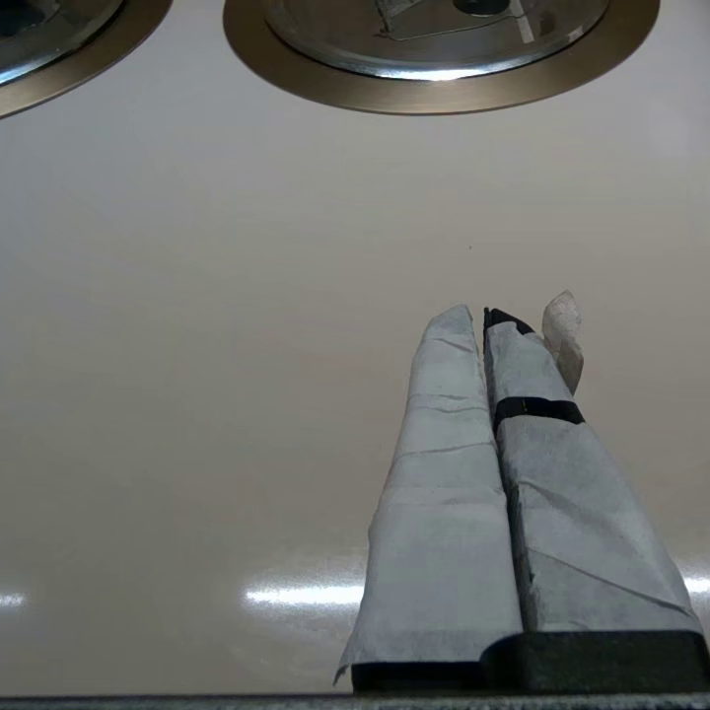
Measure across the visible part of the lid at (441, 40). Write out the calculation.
Physical span: about 19.3 cm
Edge pixels: (283, 40), (576, 40)
Span in pixels = 576 - 283 = 293 px
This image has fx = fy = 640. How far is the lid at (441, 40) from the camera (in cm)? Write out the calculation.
Distance from the camera = focal length * physical span / span in pixels = 640 * 19.3 / 293 = 42.2 cm
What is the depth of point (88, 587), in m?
0.22
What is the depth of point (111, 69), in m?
0.43
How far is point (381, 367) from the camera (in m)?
0.27
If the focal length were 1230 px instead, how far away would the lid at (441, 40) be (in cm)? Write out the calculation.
Distance from the camera = focal length * physical span / span in pixels = 1230 * 19.3 / 293 = 81.0 cm
